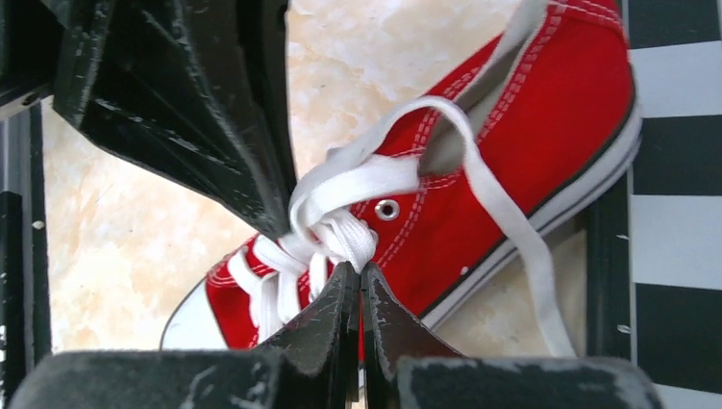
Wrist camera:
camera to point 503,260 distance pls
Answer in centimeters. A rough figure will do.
17 centimeters

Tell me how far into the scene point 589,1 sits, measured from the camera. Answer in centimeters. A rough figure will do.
13 centimeters

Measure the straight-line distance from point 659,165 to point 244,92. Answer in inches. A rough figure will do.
6 inches

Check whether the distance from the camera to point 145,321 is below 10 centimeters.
no

